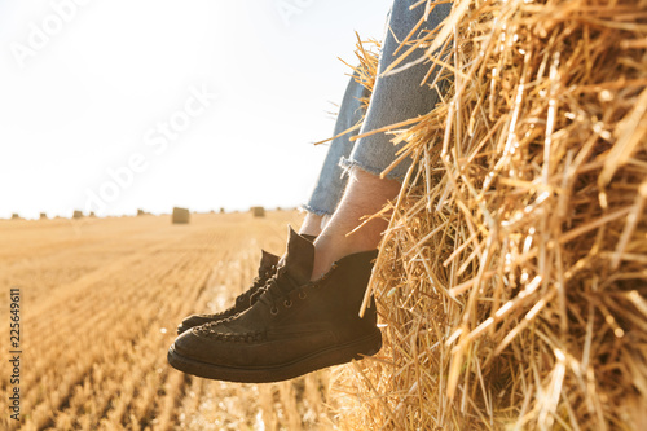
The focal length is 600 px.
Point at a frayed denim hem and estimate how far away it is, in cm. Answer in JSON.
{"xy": [368, 170], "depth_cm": 77.0}
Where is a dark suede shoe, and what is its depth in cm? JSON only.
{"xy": [287, 325], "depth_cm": 81.8}
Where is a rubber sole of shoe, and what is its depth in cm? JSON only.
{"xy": [280, 369], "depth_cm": 80.1}
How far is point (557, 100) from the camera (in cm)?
55.4
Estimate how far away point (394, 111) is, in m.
0.757
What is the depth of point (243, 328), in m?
0.827
